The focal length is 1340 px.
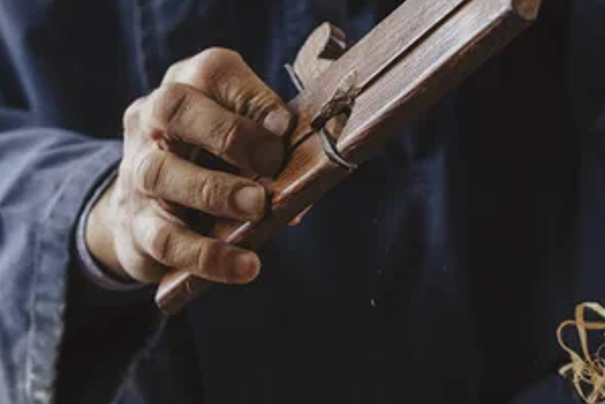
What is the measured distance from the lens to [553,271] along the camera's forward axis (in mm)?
912

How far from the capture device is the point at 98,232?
0.80 m

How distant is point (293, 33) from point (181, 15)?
0.24 feet

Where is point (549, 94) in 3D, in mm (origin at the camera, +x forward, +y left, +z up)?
(941, -175, 76)

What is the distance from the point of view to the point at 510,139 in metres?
0.92

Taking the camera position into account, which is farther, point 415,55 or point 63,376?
point 63,376

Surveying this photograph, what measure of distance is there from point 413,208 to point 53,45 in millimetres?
277

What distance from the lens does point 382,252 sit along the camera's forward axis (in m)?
0.86

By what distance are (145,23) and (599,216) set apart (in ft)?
1.16

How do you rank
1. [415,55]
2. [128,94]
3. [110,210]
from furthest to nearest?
[128,94], [110,210], [415,55]

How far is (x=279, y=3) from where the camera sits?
89 centimetres

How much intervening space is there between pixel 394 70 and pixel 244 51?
30cm

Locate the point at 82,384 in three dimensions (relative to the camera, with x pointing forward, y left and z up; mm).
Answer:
(872, 141, -117)

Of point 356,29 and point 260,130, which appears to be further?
point 356,29

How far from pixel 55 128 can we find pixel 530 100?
33 cm

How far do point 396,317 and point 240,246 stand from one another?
0.19 meters

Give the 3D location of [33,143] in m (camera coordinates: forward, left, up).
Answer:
(0.88, 0.18, 0.04)

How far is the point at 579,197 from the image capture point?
95cm

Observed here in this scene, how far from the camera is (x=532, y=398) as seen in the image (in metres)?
0.89

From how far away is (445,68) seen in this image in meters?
0.57

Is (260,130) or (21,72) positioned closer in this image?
(260,130)

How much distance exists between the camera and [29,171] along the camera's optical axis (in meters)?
0.86

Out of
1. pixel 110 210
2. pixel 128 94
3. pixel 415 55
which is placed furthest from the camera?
pixel 128 94
